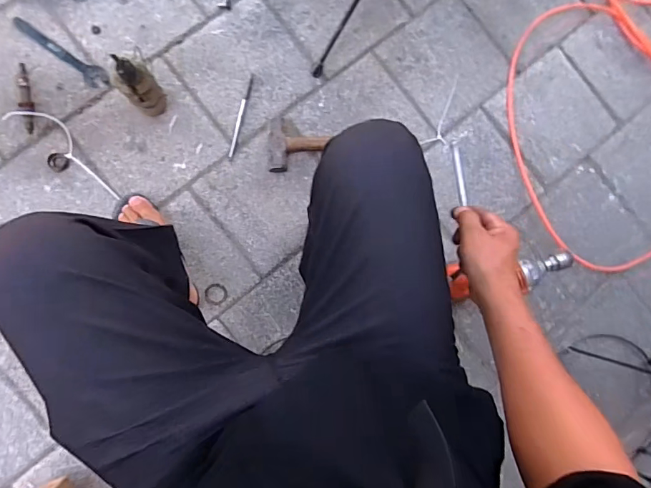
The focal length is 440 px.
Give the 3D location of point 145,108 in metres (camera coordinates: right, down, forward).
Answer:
(-0.342, -0.258, 0.829)

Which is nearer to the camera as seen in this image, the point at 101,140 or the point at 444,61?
the point at 101,140

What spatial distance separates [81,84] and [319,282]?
0.719 metres

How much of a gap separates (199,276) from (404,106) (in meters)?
0.579

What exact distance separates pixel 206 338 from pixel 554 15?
3.480 ft

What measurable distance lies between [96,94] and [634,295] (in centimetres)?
125.6

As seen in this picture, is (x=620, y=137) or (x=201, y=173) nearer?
(x=201, y=173)

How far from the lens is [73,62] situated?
2.882 ft

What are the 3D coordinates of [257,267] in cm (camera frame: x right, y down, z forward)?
(-14.4, 4.9, 91.7)

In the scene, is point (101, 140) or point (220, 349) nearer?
point (220, 349)

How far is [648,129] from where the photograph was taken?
1.014m

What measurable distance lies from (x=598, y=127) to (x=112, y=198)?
108.5 cm

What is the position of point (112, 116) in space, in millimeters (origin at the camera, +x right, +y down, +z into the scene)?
(-434, -261, 889)

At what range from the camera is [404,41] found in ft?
3.207

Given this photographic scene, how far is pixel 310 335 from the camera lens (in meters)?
0.498

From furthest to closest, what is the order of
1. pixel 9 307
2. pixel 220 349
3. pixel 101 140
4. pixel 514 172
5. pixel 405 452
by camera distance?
pixel 514 172 > pixel 101 140 > pixel 220 349 > pixel 9 307 > pixel 405 452

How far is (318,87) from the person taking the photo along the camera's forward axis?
0.950 metres

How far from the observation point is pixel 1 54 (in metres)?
0.861

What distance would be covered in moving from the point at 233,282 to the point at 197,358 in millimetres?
447

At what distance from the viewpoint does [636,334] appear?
1001mm

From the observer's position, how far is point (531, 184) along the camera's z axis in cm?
97.9

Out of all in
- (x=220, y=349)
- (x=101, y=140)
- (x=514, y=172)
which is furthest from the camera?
(x=514, y=172)

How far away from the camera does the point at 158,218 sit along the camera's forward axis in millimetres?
873
